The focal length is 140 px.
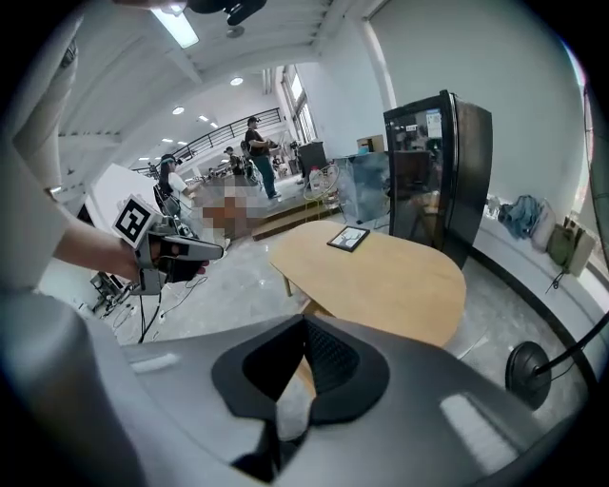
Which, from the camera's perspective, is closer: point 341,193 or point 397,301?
point 397,301

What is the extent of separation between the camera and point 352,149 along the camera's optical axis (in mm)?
2041

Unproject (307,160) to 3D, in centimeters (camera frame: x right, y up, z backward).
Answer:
(6.3, 160.0, -253.4)

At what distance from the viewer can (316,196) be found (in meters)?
2.224

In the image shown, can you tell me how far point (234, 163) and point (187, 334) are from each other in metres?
4.027

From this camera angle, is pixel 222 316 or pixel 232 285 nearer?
pixel 222 316

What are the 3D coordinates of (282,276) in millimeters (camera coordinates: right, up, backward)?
(-214, -314, -1340)

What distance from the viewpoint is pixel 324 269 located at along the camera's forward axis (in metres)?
0.621

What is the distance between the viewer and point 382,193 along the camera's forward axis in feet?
5.250

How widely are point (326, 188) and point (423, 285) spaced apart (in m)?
1.858

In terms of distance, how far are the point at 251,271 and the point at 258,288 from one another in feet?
0.990

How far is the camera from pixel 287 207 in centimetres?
240.3

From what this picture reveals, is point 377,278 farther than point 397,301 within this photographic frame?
Yes

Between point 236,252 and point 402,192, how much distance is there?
2.044m

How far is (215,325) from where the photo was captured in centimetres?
100.3

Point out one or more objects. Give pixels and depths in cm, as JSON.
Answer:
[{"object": "table", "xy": [381, 271], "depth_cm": 52.3}]

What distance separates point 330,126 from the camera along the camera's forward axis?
2320 millimetres

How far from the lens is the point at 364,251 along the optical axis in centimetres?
64.4
